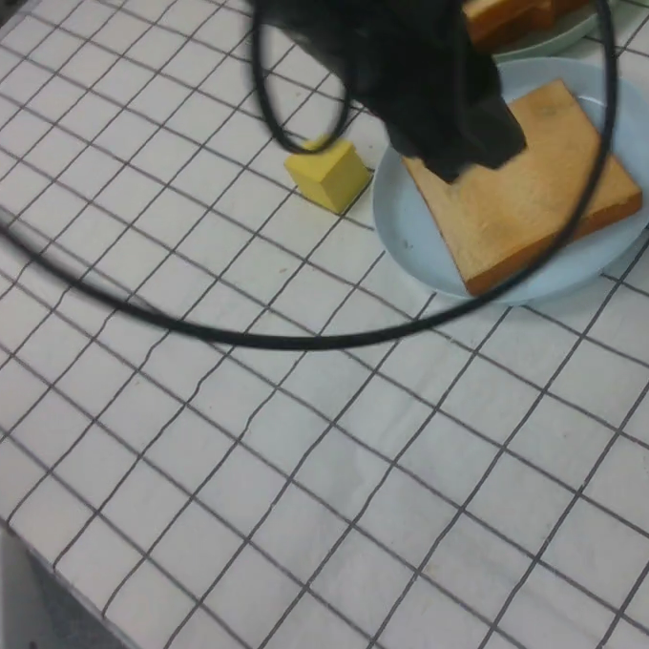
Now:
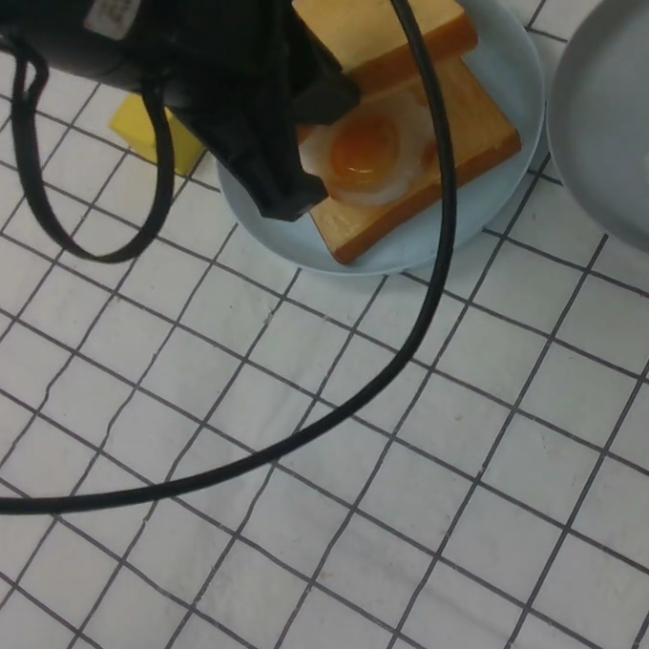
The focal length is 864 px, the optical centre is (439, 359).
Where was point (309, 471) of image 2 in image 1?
[424, 473]
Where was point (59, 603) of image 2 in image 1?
[185, 574]
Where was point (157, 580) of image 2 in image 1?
[278, 559]
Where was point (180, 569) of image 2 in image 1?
[299, 551]
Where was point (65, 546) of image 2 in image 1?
[196, 523]
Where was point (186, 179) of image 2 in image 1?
[340, 217]
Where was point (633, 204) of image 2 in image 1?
out of view
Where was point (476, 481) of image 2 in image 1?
[578, 494]
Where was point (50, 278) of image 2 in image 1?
[212, 291]
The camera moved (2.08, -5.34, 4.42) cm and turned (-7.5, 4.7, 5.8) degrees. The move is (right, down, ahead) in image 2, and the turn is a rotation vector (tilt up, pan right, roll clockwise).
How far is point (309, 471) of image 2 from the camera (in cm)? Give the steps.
In image 1: (424, 473)
Lens distortion: small
With the camera's turn undone = (424, 473) rotated by (7.5, -4.7, -5.8) degrees = (359, 364)
Shift in y = 364 − 471 = -107 px
Pixels from centre = 364 − 359 = 5 px
Depth = (focal length × move down − pixels from centre × move ahead) / shift = (864 × (-5.34) − 5 × 4.42) / (-107) = (-4613.76 − 22.1) / (-107) = -4635.86 / (-107) = 43.3 cm
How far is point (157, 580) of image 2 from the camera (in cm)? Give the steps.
In image 1: (278, 559)
Lens distortion: small
With the camera's turn undone = (278, 559) rotated by (7.5, -4.7, -5.8) degrees = (223, 464)
Shift in y = 464 − 580 = -116 px
Pixels from centre = 464 − 359 = 105 px
Depth = (focal length × move down − pixels from centre × move ahead) / shift = (864 × (-5.34) − 105 × 4.42) / (-116) = (-4613.76 − 464.1) / (-116) = -5077.86 / (-116) = 43.8 cm
